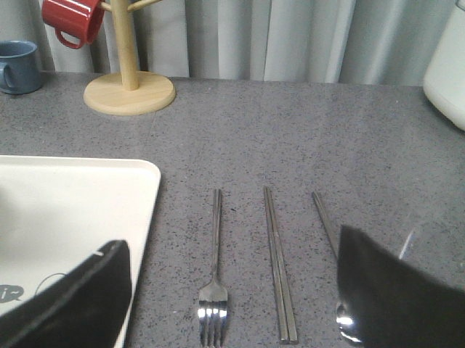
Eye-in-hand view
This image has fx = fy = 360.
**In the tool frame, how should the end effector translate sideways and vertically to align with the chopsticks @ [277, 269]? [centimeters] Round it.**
The gripper should go 4 cm right and 14 cm down.

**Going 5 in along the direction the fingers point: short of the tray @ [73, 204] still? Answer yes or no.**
Yes

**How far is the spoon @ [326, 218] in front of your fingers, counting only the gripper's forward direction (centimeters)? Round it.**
Around 25 cm forward.

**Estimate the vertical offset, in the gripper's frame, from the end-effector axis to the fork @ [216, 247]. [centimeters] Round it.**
The up/down move of the end effector in its own frame that lines it up with the fork @ [216, 247] is 13 cm down.

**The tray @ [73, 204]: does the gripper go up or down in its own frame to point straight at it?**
To aim directly at the tray @ [73, 204], the end effector must shift, in its own frame, down.

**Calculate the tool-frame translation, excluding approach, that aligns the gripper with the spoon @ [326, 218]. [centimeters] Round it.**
The in-plane displacement from the gripper axis to the spoon @ [326, 218] amounts to 10 cm right and 12 cm down.

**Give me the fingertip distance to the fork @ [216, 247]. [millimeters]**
roughly 246 mm

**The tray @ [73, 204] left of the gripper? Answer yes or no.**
Yes

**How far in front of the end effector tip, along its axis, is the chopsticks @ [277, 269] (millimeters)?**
184 mm more.

